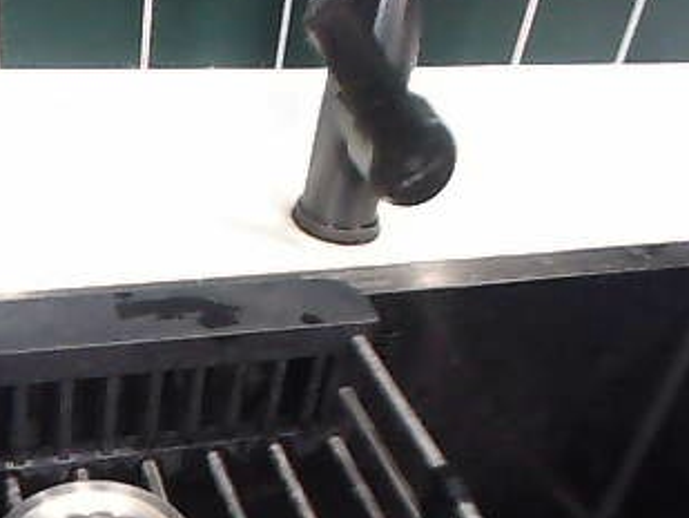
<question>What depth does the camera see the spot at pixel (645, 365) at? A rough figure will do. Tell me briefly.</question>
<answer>The spot at pixel (645, 365) has a depth from the camera of 60 centimeters.</answer>
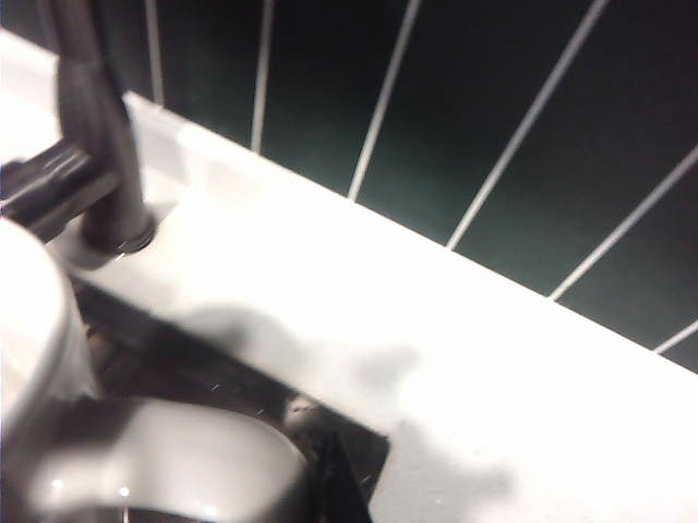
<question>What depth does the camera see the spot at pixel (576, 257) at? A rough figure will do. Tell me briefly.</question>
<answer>The spot at pixel (576, 257) has a depth from the camera of 30 centimeters.</answer>
